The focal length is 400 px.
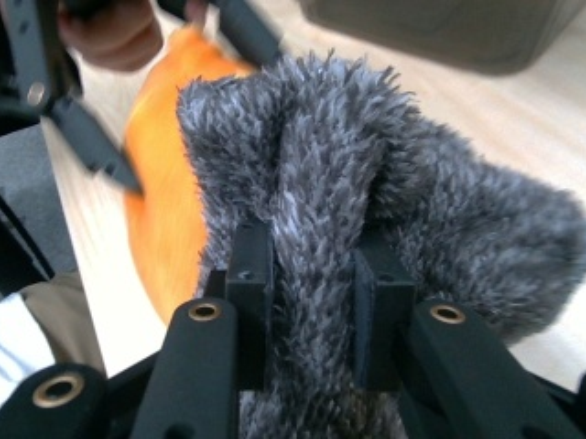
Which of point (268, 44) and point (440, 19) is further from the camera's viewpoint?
point (440, 19)

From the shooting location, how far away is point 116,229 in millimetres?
258

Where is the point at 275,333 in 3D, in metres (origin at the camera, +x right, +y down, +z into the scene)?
(-0.004, 0.023, 0.079)

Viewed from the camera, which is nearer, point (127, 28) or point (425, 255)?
point (425, 255)

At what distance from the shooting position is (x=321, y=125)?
0.08m

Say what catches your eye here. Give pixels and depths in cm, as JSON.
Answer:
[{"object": "grey fuzz", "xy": [334, 165], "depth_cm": 7.7}]

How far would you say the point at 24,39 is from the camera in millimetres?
128

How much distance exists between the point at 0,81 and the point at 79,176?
0.564 ft

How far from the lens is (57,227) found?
1.21m

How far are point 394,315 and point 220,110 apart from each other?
5.1 centimetres

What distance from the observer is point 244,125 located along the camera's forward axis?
0.256 ft

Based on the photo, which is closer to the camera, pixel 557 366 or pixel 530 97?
pixel 557 366

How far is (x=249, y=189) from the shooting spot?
8.3 centimetres

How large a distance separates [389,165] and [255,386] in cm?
5.1

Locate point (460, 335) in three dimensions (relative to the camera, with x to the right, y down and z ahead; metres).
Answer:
(0.026, 0.018, 0.063)

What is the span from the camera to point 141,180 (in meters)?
0.15

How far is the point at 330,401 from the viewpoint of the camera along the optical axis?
78 mm

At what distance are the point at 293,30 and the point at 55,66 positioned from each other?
0.861ft
